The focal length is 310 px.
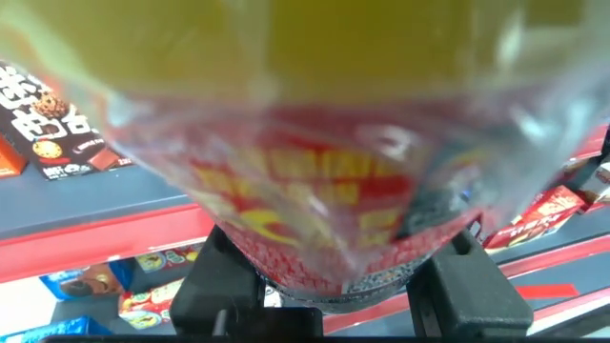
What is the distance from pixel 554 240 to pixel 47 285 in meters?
1.074

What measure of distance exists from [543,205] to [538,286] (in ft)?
1.179

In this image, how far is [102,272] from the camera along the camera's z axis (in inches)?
22.05

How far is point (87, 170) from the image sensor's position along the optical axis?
303 millimetres

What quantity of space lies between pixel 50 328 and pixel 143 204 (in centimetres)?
38.4

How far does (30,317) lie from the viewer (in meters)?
0.566

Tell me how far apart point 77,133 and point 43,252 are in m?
0.107

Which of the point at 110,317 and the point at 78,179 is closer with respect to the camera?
the point at 78,179

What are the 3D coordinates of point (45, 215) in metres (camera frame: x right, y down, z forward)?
(-0.228, 0.038, 0.274)

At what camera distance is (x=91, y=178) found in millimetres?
304

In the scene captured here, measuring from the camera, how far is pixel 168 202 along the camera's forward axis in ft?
0.956

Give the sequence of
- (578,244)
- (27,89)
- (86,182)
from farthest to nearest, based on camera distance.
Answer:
(578,244) > (86,182) > (27,89)

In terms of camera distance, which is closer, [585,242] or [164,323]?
[164,323]

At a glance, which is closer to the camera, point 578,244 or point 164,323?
point 164,323

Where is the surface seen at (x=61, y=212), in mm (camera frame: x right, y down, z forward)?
(-216, 36, 277)

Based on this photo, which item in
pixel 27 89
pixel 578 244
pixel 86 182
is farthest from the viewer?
pixel 578 244

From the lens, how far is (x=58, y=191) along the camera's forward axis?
293 millimetres

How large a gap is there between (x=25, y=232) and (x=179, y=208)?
0.127 meters

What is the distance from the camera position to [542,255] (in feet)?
2.378

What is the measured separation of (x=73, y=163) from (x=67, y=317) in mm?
441

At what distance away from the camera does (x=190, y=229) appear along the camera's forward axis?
0.974 feet

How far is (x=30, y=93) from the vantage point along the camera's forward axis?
243mm

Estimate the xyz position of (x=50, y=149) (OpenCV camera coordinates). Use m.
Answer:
(-0.226, -0.021, 0.277)
